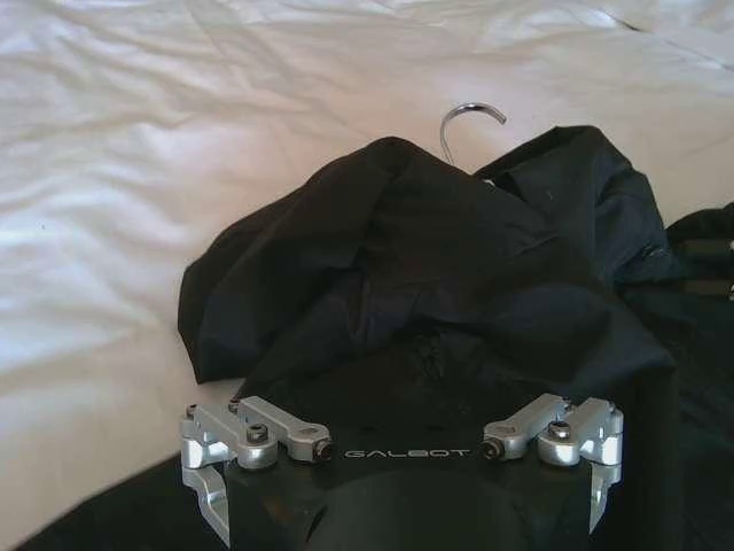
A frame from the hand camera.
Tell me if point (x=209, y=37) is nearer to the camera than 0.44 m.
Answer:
No.
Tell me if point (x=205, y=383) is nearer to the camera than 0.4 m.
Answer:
Yes.
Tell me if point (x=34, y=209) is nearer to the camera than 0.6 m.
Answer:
Yes.
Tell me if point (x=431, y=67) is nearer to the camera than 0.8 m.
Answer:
Yes.
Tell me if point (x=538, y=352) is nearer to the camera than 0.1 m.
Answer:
No.
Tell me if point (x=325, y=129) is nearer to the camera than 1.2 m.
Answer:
Yes.
